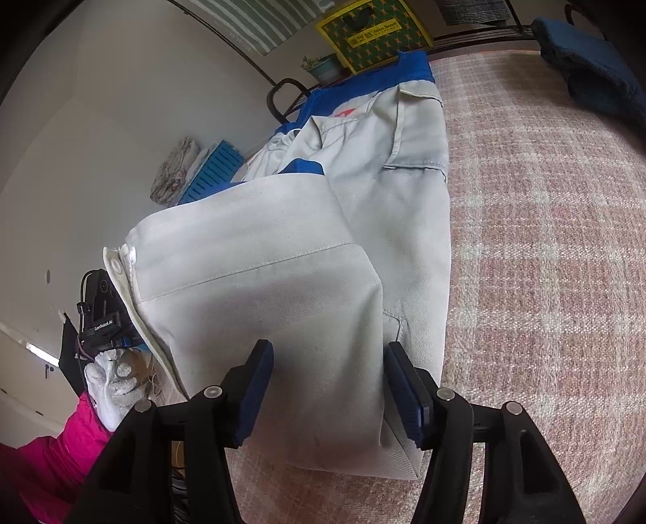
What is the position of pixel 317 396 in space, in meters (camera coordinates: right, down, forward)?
(-0.004, 0.055, 0.108)

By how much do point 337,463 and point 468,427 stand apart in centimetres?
7.4

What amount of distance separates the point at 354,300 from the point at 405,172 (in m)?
0.10

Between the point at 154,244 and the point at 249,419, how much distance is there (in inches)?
4.55

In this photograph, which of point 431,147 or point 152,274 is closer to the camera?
point 152,274

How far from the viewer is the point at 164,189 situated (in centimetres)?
189.7

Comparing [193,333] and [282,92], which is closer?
[193,333]

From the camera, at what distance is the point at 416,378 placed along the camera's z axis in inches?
3.10

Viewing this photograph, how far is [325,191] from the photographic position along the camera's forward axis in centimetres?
12.8

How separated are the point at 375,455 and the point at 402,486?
1.33 inches

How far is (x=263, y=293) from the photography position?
0.390ft

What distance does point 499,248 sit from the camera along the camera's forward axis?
0.11 metres

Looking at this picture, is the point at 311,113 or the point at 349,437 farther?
the point at 311,113

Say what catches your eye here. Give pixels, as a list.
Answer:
- dark blue garment [594, 68]
- yellow-green box [372, 36]

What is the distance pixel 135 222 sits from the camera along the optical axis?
197.7 centimetres

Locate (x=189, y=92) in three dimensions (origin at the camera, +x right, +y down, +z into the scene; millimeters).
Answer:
(-1069, -1477, 1305)

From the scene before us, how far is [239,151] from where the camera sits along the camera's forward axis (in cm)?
192.8

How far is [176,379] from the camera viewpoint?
0.14 meters
